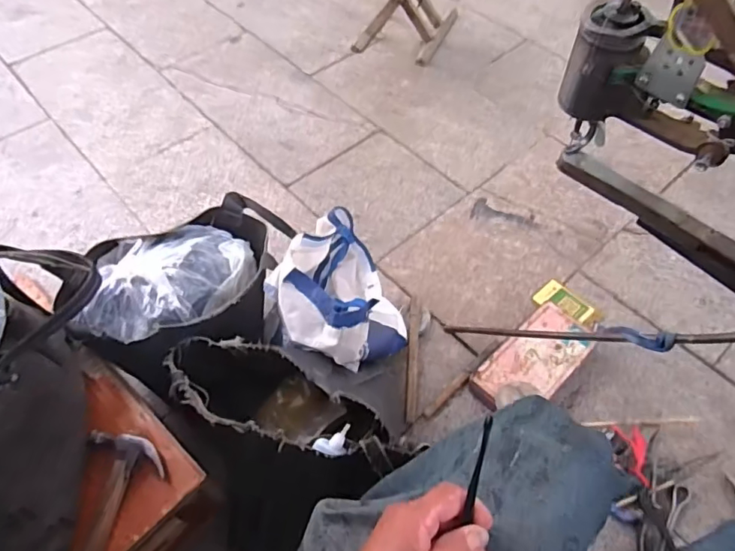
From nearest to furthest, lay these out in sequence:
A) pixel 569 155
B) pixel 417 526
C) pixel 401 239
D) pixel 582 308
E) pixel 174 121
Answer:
1. pixel 417 526
2. pixel 569 155
3. pixel 582 308
4. pixel 401 239
5. pixel 174 121

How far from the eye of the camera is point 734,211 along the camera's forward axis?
3.471 ft

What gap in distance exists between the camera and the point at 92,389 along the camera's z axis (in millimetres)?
694

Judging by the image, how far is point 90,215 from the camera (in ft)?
3.63

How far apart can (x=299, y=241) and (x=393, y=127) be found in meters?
0.59

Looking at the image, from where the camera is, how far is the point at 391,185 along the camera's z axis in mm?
1147

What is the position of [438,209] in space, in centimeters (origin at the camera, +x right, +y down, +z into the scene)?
(15.3, -14.2, 111.0)

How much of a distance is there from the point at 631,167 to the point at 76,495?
1.18 meters

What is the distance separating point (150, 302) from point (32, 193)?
650mm

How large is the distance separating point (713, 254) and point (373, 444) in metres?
0.43

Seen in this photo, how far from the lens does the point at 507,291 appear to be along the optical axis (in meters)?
1.00

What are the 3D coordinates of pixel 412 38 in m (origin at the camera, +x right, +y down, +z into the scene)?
(0.121, -0.631, 1.389)

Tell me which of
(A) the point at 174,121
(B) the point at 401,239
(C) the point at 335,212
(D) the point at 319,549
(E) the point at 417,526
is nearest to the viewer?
(E) the point at 417,526

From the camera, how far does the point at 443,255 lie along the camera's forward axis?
1.05 metres

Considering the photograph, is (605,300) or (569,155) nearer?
(569,155)

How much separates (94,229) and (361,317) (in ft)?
2.26

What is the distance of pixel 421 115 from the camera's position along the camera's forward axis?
1.25 metres

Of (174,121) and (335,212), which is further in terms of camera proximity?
(174,121)

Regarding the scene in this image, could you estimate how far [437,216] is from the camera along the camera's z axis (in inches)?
43.31

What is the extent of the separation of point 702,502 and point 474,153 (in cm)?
79.3

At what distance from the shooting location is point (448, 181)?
3.764 feet

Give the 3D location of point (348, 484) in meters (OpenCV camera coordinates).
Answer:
(-0.022, 0.247, 0.620)
